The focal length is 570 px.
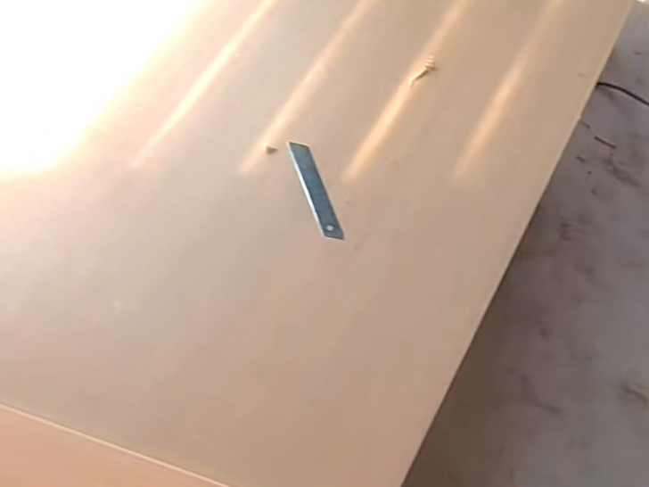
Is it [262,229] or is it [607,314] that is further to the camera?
[607,314]

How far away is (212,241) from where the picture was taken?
1.609ft

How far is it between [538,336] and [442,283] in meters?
0.96

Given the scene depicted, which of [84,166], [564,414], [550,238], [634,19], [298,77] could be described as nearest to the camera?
[84,166]

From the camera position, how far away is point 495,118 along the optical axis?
0.55 metres

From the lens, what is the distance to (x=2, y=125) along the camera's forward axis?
0.60 metres

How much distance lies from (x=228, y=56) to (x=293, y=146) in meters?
0.11

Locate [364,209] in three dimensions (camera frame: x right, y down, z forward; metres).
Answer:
(0.035, -0.030, 0.506)

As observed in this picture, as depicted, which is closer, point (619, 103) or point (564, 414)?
point (564, 414)

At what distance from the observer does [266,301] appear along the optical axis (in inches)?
18.98

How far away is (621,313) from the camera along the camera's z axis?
1285mm

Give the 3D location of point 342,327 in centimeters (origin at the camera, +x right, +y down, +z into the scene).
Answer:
(1.5, 7.0, 47.5)

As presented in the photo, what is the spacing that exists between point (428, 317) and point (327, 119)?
20.6 cm

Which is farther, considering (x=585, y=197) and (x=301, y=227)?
(x=585, y=197)

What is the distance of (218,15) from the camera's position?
1.839 ft

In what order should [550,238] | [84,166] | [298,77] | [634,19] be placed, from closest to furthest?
[84,166], [298,77], [550,238], [634,19]

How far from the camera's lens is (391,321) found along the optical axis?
47.4 cm

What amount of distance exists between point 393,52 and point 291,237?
0.721 ft

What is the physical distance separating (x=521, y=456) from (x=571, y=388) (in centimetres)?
18.6

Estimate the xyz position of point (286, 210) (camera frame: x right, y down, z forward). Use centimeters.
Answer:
(-3.3, -2.9, 50.2)

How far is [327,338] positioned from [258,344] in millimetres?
57

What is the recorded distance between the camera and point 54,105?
0.63m

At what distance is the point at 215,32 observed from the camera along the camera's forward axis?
1.811ft
